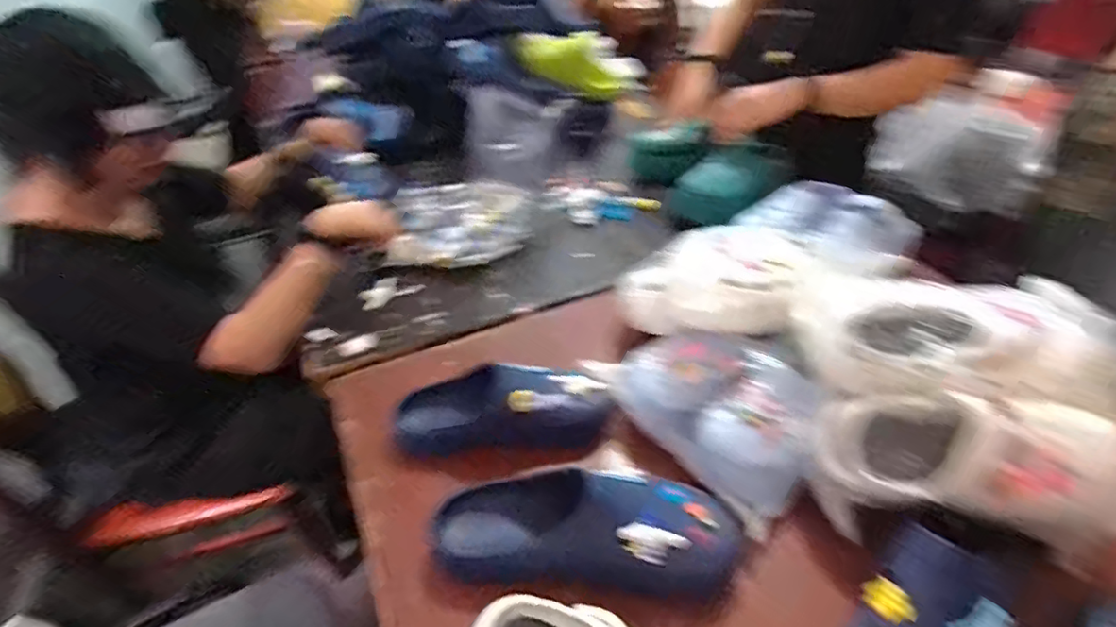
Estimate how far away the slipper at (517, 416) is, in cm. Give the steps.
Edges: (395, 414), (614, 401)
Real size across the line of sight ≈ 26.8 cm
Apparent size = √((614 − 395)² + (414 − 401)²) = 219 px
Focal length ≈ 560 px
Distance from the camera = focal length × real size ÷ apparent size = 560 × 26.8 ÷ 219 = 68.5 cm
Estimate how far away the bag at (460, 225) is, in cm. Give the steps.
Edges: (392, 202), (537, 202)
Real size across the line of sight ≈ 27.0 cm
Apparent size = 537 − 392 = 145 px
Distance from the camera = focal length × real size ÷ apparent size = 560 × 27.0 ÷ 145 = 104.3 cm
